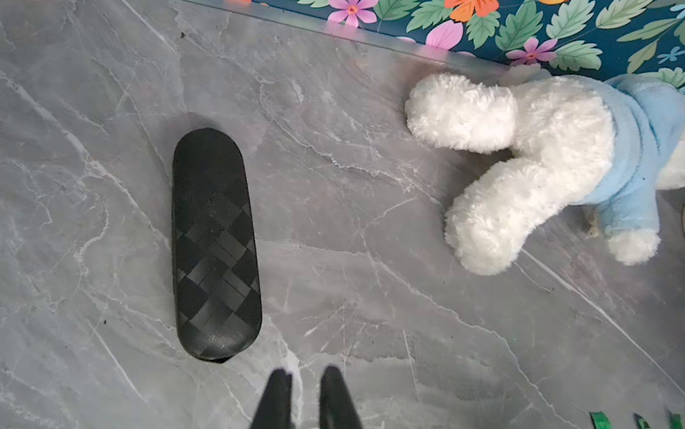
1. Depth estimate for the spot at pixel [575, 116], please. A rough figure will do.
The camera is separated from the spot at pixel [575, 116] by 36 cm.
2. At what distance from the camera does the spot at pixel [109, 395] appear? A rough figure will do.
From the lens, the spot at pixel [109, 395] is about 27 cm away.
3. Which is nearer to the camera, would you say: the spot at pixel [672, 31] or the spot at pixel [165, 188]?
Between the spot at pixel [672, 31] and the spot at pixel [165, 188], the one that comes first in depth is the spot at pixel [165, 188].
4. Which is farther away in this picture, the spot at pixel [643, 28] or the spot at pixel [168, 55]?
Looking at the spot at pixel [643, 28] and the spot at pixel [168, 55], the one further back is the spot at pixel [643, 28].
5. In the actual world, the spot at pixel [672, 31] is how far from the spot at pixel [575, 116]? A rough figure will do.
The distance of the spot at pixel [672, 31] from the spot at pixel [575, 116] is about 25 cm.
6. Need depth of the spot at pixel [208, 236] from the camera. A rough figure will do.
Relative to the camera, the spot at pixel [208, 236] sits at a depth of 29 cm.
